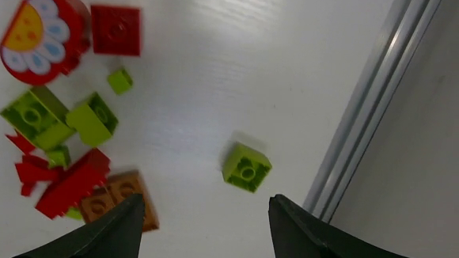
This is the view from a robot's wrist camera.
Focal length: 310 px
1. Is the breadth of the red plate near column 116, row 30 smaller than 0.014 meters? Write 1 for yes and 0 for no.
0
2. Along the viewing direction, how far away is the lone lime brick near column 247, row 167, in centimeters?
Looks like 27.0 centimeters.
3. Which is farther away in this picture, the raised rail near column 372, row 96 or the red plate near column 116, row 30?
The raised rail lies farther out.
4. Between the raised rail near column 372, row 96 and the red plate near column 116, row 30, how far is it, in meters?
My estimate is 0.224 meters.
